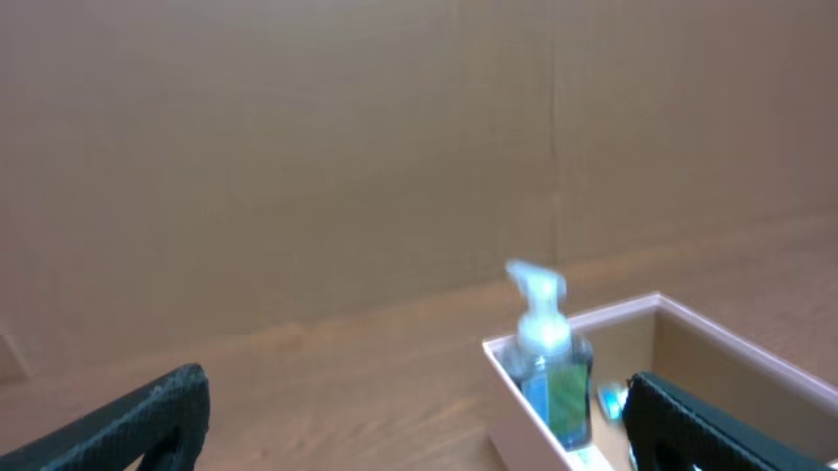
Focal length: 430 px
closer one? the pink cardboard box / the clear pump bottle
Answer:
clear pump bottle
